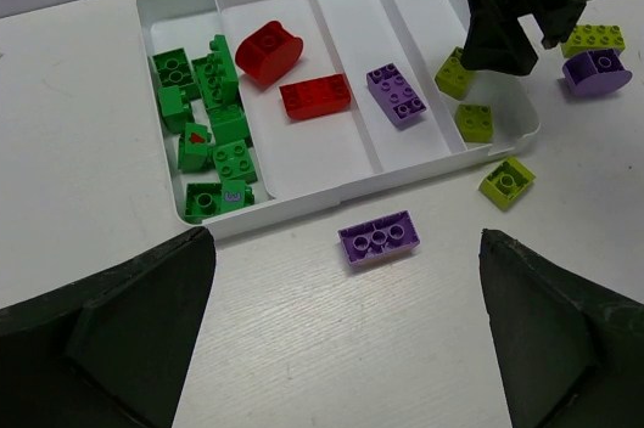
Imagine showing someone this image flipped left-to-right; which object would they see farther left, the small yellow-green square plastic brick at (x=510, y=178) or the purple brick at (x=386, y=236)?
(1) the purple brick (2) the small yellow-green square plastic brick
2
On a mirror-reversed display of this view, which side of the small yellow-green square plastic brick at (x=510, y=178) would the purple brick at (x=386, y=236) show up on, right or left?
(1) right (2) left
1
